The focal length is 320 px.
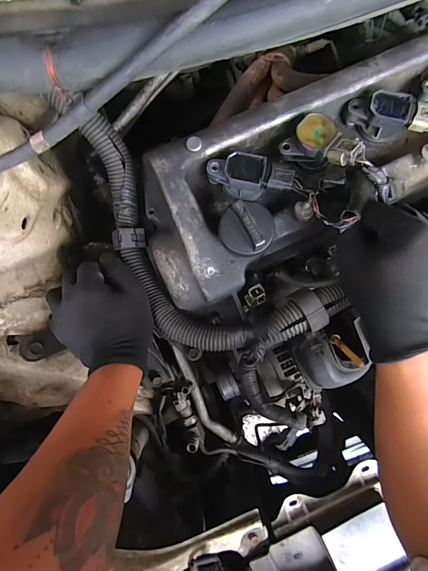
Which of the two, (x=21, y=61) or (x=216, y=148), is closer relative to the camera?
(x=21, y=61)

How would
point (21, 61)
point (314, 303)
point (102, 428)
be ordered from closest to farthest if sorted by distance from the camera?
point (21, 61), point (102, 428), point (314, 303)

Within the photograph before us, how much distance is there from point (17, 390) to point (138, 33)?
1.271ft

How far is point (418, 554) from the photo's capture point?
273 millimetres

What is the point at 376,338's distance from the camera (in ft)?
0.918

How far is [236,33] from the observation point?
0.138 metres

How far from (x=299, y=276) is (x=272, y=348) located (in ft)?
0.395

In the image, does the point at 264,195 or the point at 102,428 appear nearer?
the point at 102,428

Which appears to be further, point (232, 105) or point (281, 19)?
point (232, 105)

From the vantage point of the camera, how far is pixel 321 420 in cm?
47.4

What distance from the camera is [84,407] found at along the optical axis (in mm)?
271

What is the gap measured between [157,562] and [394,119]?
520 mm

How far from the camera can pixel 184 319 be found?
35.6 centimetres

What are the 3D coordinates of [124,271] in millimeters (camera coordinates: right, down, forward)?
(-99, -16, 358)

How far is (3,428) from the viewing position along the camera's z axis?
0.394 metres

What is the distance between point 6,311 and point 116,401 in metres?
0.178

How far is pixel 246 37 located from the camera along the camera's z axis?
5.49 inches

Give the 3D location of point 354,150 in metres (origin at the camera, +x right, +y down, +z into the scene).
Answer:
(0.133, -0.128, 0.307)

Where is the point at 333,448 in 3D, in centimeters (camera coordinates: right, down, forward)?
(18.6, 25.5, 50.6)

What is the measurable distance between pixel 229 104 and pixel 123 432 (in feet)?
1.504

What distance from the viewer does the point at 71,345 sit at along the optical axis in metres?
0.349

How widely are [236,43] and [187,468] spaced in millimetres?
542

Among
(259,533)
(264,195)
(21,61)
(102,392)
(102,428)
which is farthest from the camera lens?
(259,533)
